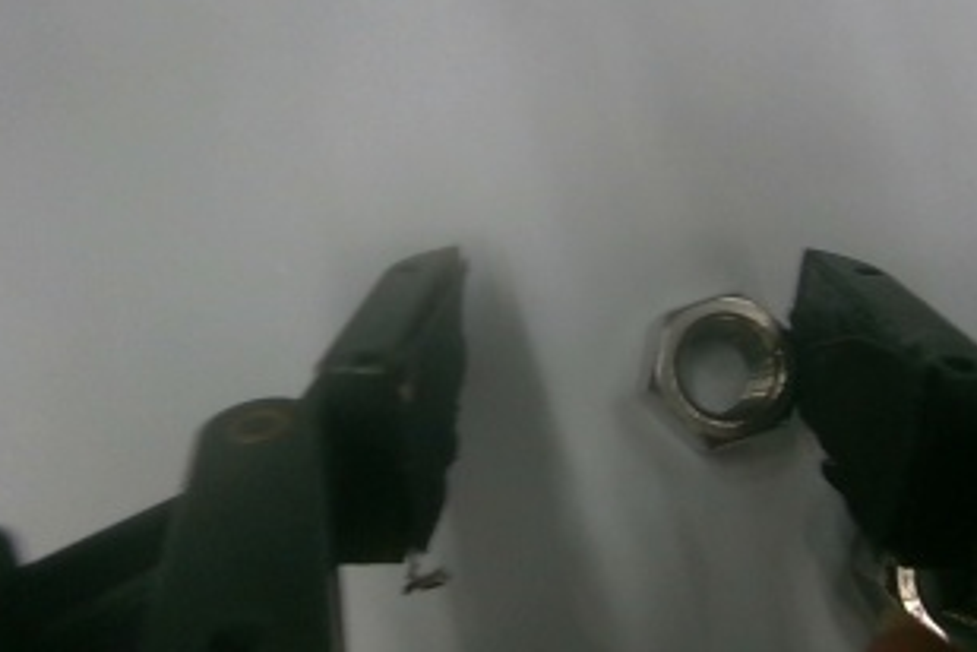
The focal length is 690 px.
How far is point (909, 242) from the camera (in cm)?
11.7
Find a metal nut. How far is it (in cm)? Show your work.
Location: (725, 321)
Edges: (698, 306), (742, 438)
Apparent size = sqrt((742 - 698)**2 + (438 - 306)**2) = 139 px
Real size ~ 2.1 cm
Depth = focal length * real size / apparent size = 690 * 2.1 / 139 = 10.4 cm
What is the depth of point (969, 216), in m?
0.12
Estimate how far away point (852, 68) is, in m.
0.12
